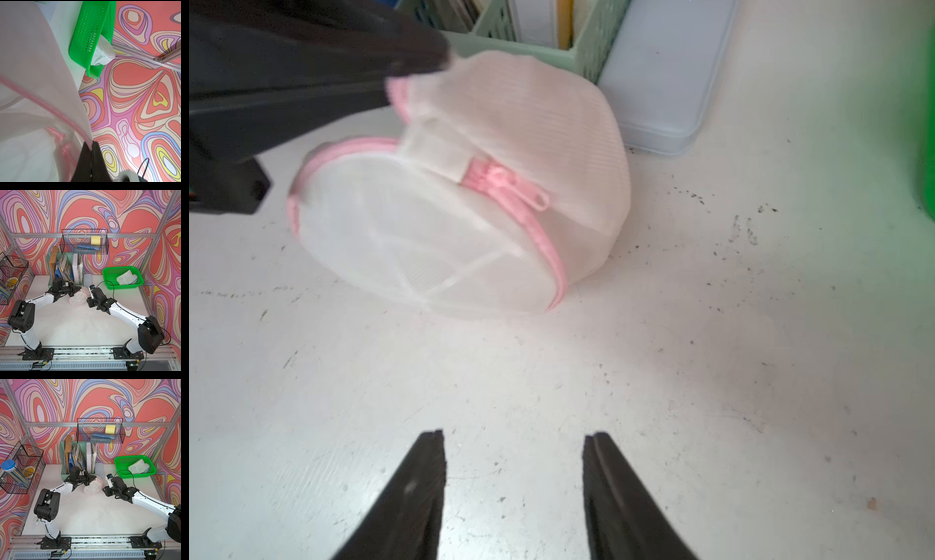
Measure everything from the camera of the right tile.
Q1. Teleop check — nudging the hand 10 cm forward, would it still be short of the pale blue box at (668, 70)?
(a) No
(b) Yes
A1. b

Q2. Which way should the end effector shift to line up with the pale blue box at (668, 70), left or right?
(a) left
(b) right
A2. b

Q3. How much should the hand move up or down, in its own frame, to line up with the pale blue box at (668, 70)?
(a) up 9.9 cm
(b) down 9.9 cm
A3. a

